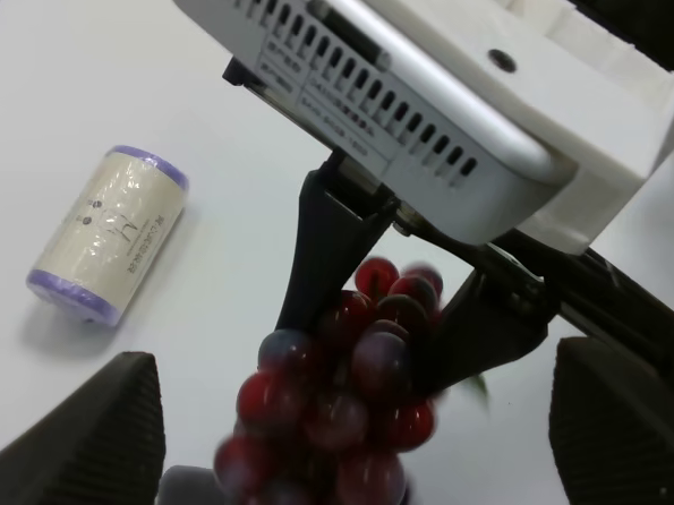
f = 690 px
From the viewpoint of this photo, the cream roll at pixel <108, 233> is 0.46 m away.
In the left-right direction, the cream roll at pixel <108, 233> is displaced from the claw by 0.15 m to the left.
